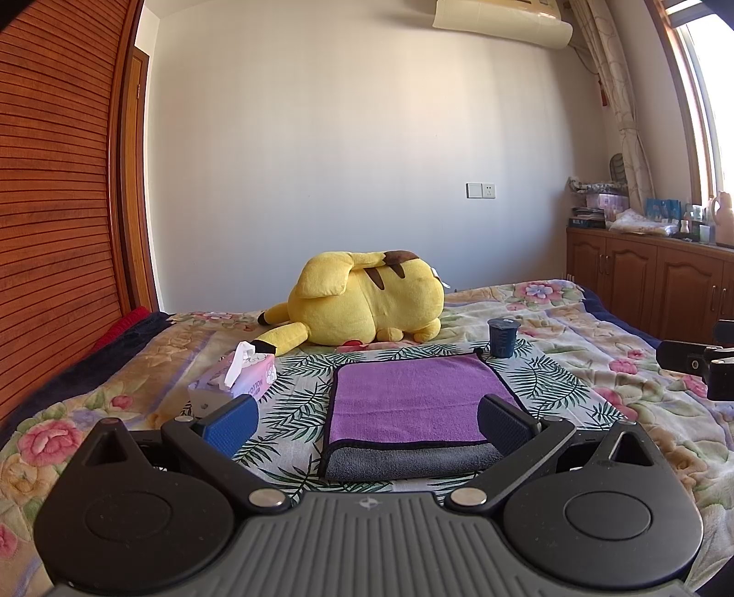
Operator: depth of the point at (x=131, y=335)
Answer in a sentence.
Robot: Seen from the camera, the point at (x=131, y=335) lies at a depth of 74.4 cm.
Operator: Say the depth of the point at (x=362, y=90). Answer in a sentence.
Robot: From the lens, the point at (x=362, y=90) is about 155.8 cm away.
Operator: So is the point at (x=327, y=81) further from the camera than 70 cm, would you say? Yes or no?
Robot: Yes.
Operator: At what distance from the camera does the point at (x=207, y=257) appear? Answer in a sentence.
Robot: Along the camera's viewing axis, the point at (x=207, y=257) is 176.7 cm out.
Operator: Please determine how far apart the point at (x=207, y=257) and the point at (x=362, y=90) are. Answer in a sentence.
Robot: The point at (x=362, y=90) lies at a distance from the point at (x=207, y=257) of about 126.8 cm.
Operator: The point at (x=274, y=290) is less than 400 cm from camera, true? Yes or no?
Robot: Yes.
